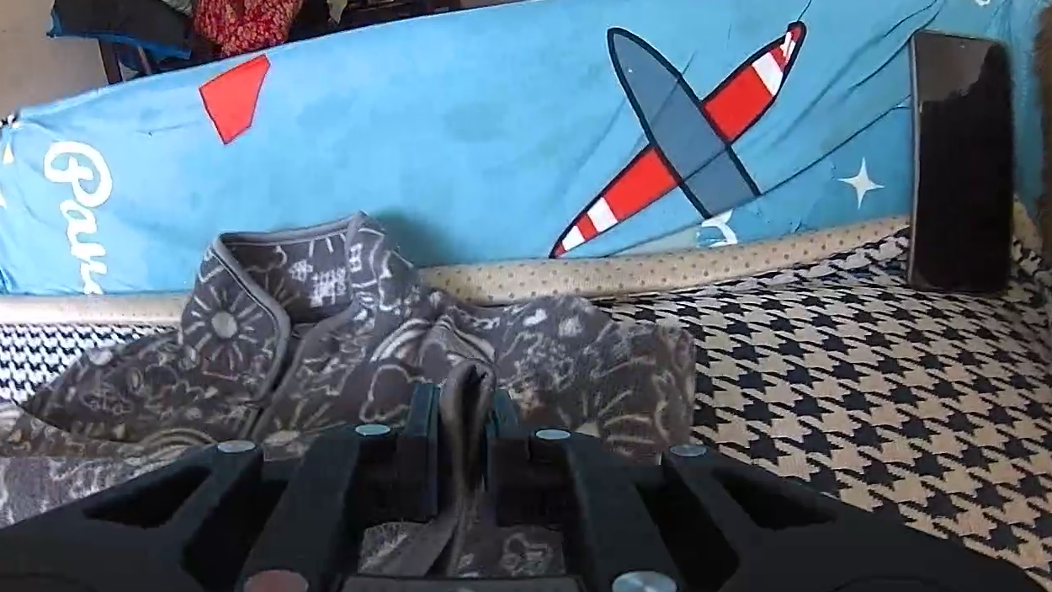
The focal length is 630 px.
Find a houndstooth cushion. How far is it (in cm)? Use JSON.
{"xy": [951, 416], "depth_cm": 21.1}
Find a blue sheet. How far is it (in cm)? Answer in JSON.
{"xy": [698, 112], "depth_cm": 34.8}
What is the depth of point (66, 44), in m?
1.983
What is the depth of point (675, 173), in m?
0.358
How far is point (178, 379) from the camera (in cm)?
34.5
